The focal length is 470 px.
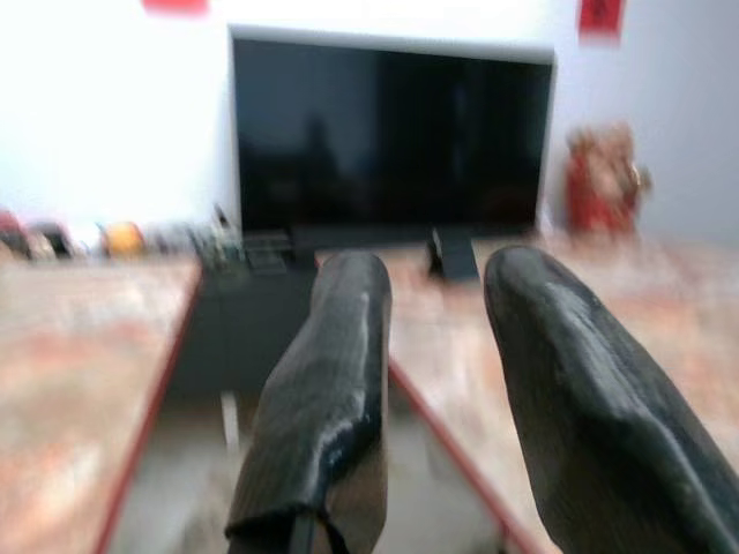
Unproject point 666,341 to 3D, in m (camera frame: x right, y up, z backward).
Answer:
(0.395, -0.094, -0.601)

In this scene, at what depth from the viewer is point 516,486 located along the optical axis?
1.106 ft

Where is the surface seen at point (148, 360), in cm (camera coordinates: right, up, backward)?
(-25.6, -10.6, -53.5)

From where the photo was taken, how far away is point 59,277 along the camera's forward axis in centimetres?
87.7

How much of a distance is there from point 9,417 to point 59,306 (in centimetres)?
34.7

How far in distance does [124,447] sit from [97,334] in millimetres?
290

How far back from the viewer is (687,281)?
89.8 centimetres

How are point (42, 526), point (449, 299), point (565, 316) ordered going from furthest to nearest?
point (449, 299)
point (42, 526)
point (565, 316)

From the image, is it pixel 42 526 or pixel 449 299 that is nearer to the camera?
pixel 42 526

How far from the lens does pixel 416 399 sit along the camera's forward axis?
0.455 metres

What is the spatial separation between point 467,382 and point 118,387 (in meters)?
0.366

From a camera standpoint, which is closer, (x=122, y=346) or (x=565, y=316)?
(x=565, y=316)

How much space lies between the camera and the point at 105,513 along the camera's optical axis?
0.310 meters

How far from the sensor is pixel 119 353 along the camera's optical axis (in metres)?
0.555

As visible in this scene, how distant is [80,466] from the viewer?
354mm

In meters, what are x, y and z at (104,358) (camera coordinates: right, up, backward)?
(-0.311, -0.105, -0.541)

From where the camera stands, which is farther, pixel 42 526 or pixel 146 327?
pixel 146 327

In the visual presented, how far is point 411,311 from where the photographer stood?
0.715 meters

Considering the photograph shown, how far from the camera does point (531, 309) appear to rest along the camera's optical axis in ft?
0.247

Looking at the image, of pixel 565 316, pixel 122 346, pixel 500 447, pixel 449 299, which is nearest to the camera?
pixel 565 316

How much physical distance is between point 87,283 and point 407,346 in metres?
0.632

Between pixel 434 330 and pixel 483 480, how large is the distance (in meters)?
0.299

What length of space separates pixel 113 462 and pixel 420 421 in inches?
10.19
